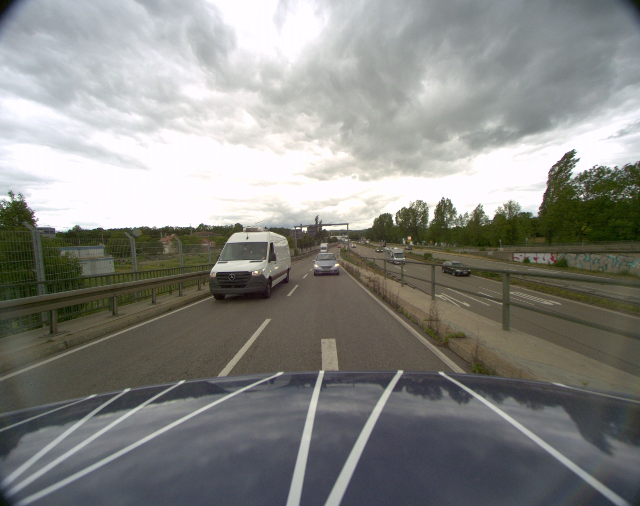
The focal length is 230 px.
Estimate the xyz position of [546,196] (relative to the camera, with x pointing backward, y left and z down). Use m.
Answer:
(-50.22, -49.20, -12.25)

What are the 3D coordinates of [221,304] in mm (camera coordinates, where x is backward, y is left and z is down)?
(-8328, 3530, 1828)

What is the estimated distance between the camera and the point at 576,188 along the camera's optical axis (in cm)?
3918

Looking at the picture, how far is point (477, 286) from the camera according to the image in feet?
75.3

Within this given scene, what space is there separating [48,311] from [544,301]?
25898 millimetres

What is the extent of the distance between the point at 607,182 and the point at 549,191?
596 inches

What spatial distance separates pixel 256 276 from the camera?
310 inches

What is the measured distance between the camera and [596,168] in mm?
37192

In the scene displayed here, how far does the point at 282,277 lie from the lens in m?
11.3

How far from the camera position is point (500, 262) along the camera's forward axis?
39.7 meters

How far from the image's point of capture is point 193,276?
9.29 meters

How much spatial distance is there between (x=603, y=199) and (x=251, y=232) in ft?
160

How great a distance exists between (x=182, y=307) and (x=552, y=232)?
68.7m

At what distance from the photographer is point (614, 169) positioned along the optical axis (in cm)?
3315

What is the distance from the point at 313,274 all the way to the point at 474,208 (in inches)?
3034

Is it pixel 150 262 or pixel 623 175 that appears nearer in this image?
pixel 150 262

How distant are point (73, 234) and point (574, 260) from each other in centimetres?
4882

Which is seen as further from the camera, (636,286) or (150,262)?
(636,286)

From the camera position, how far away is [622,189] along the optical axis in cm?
3068

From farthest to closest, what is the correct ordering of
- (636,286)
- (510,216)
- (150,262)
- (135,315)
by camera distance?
1. (510,216)
2. (636,286)
3. (150,262)
4. (135,315)

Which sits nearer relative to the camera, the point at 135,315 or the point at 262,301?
the point at 135,315

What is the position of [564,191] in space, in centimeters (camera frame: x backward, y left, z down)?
(-3941, -4174, -1055)

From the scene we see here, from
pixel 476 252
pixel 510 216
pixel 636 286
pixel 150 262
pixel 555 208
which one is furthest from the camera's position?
pixel 510 216
